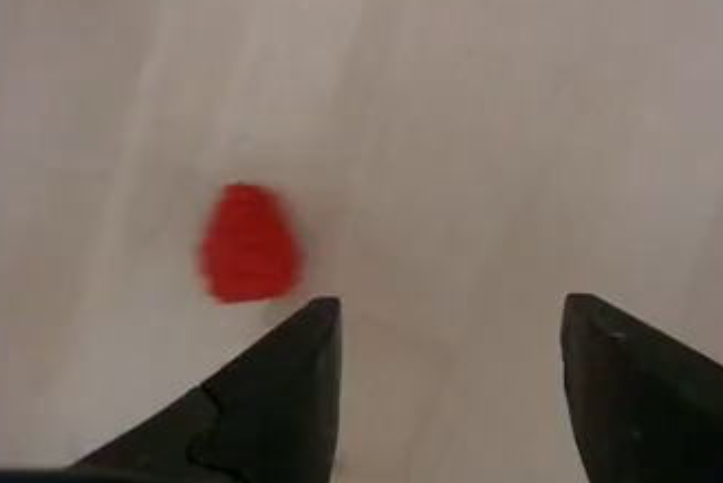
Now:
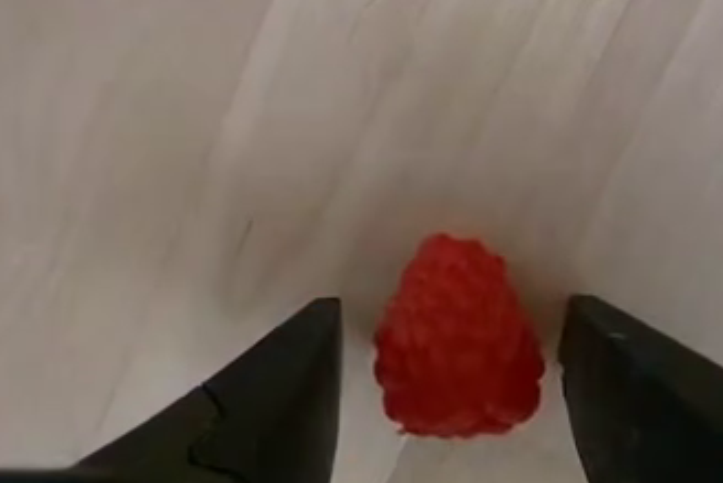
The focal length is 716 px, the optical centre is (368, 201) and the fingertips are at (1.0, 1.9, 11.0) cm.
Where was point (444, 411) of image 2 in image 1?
[241, 287]
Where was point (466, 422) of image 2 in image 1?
[254, 292]
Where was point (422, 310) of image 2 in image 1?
[227, 229]
